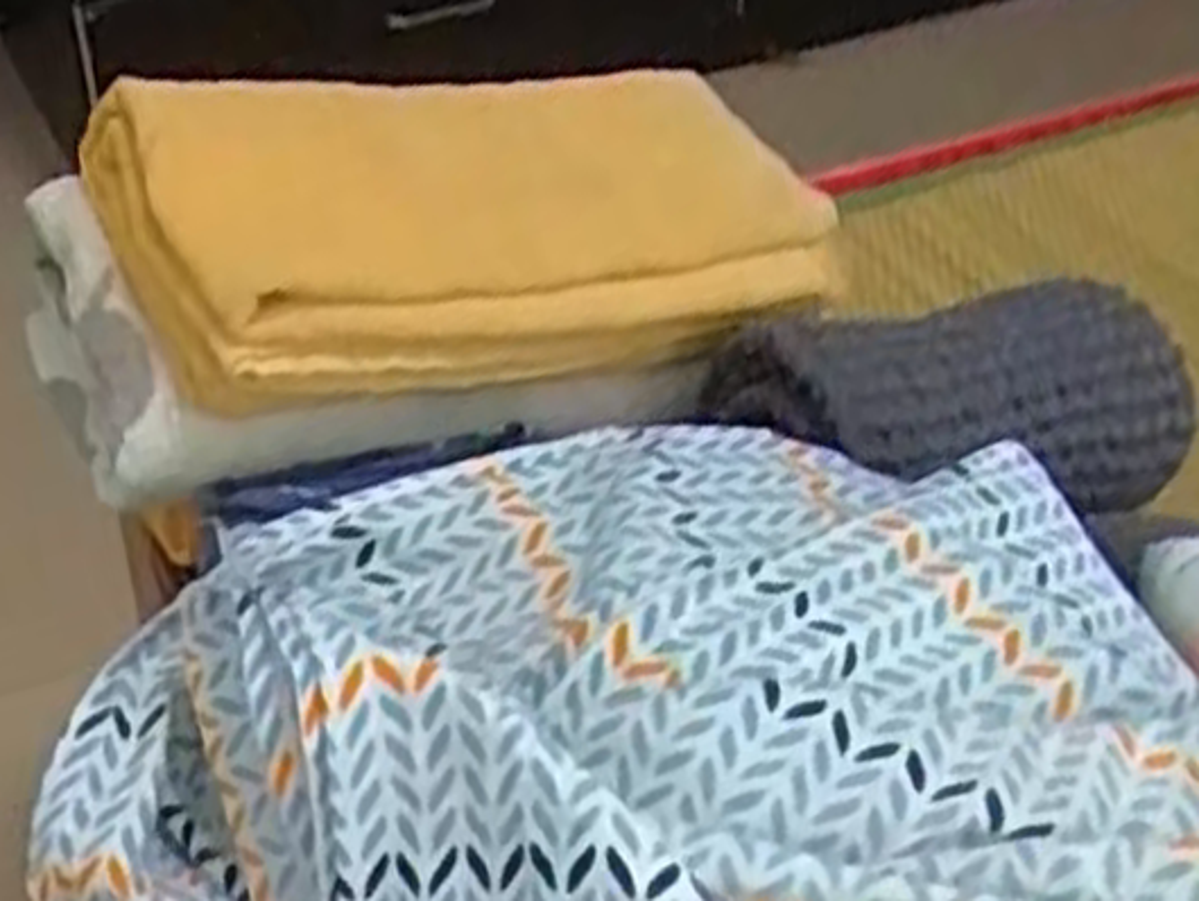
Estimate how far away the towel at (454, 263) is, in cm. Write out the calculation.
Edge pixels: (106, 239), (836, 229)
Actual size ≈ 31.1 cm
Size in the image = √((836 − 106)² + (239 − 229)²) = 730 px
Focal length ≈ 1660 px
Depth = focal length × actual size ÷ size in the image = 1660 × 31.1 ÷ 730 = 70.7 cm
